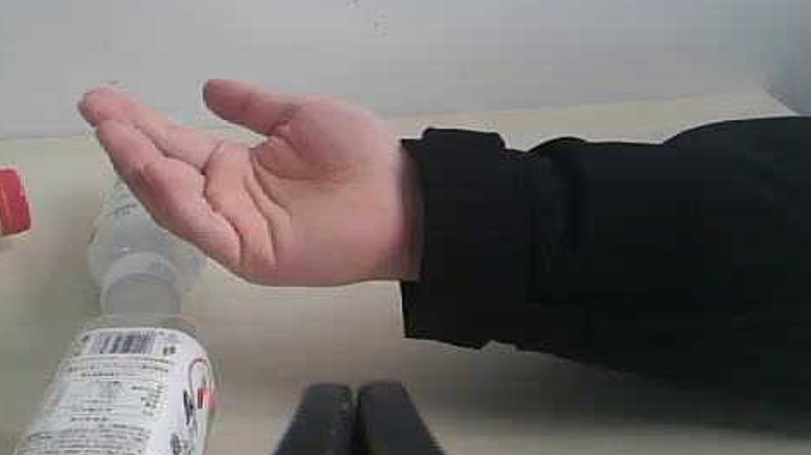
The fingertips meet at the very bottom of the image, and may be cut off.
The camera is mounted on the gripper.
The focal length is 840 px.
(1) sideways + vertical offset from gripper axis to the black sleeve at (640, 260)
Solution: 113mm to the right and 56mm down.
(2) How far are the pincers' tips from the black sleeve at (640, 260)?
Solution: Around 231mm.
